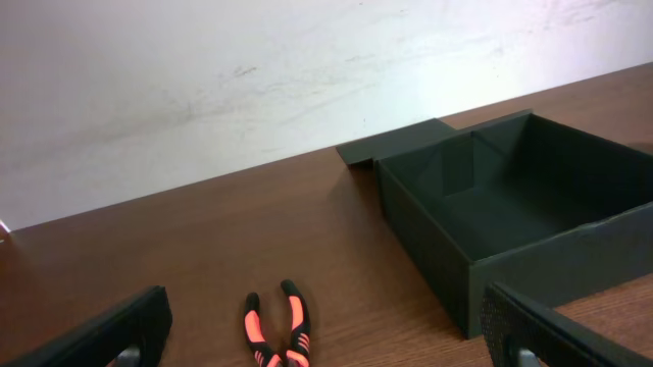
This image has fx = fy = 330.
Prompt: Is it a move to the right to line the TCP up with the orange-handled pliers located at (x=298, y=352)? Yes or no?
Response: no

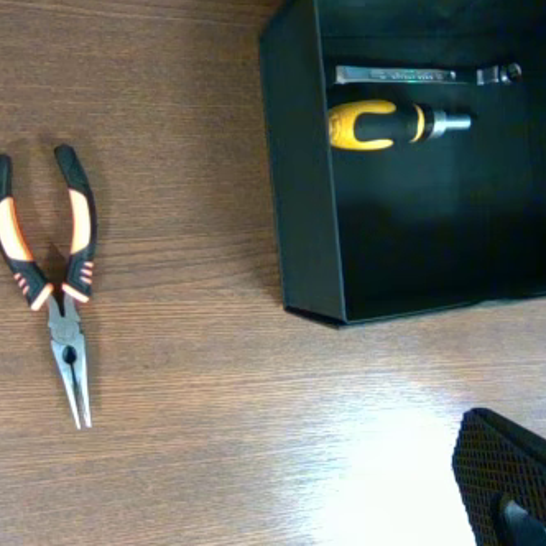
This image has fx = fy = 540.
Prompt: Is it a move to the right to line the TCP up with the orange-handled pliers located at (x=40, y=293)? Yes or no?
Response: no

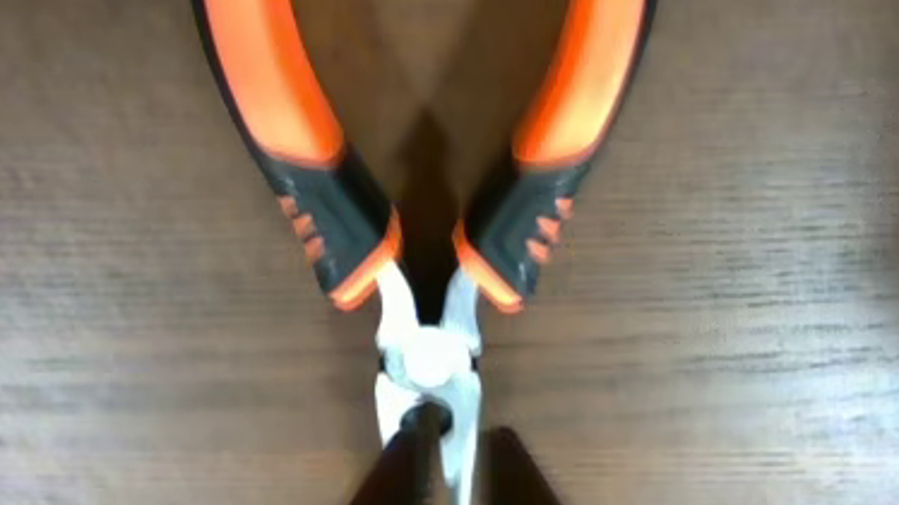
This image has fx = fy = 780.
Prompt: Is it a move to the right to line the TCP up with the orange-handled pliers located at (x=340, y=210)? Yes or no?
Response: no

